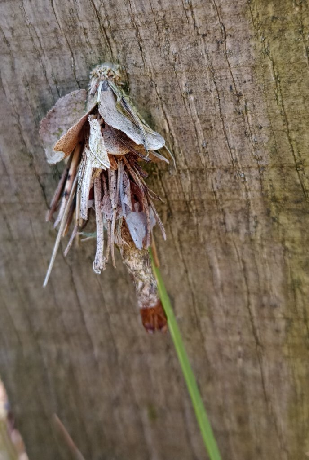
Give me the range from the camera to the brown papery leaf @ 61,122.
3.7 in
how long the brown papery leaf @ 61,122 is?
0.5 in
